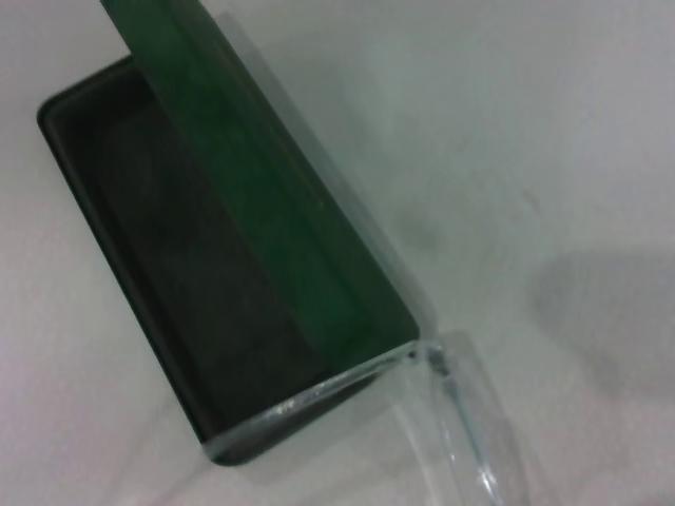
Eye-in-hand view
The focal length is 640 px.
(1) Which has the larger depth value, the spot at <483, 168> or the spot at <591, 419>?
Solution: the spot at <483, 168>
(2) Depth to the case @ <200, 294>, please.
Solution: about 9.5 inches
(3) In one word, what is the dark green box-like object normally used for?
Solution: Storage
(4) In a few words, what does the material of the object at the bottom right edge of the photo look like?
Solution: Clear and shiny, like plastic or glass
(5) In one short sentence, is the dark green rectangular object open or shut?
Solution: It is open.
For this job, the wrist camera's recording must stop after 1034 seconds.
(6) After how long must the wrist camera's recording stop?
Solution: 1034 seconds
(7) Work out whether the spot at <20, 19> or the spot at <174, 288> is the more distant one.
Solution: the spot at <20, 19>
